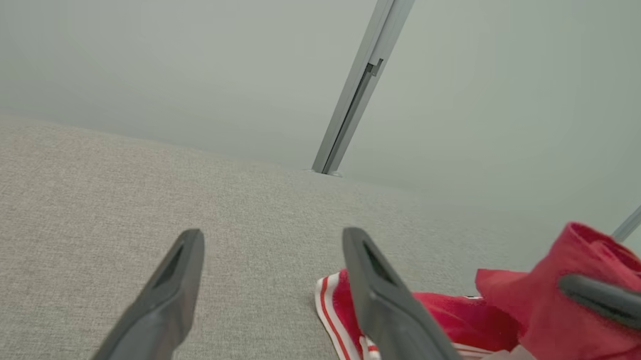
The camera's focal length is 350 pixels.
Which has the lower depth value, the garment at pixel (x=538, y=326) or the point at (x=130, y=161)?

The garment at pixel (x=538, y=326) sits closer.

Report the depth value at the point at (x=109, y=195). Measure in m.

It's roughly 0.289 m from the lens.

Identify the one closer to the camera: the point at (x=1, y=34) or the point at (x=578, y=253).

Going with the point at (x=578, y=253).

For this image, determine the depth of the point at (x=393, y=81). Measure in m.

Somewhere near 0.727 m.

What's the depth of the point at (x=595, y=61) in this frame in m?

Close to 0.787 m.

Could you tell me how far apart the point at (x=578, y=253) and the garment at pixel (x=538, y=326) really are in m?

Best guess: 0.040 m.

Give the 3D distance separating the point at (x=109, y=195) and the point at (x=44, y=100). Measure in m.

0.453 m

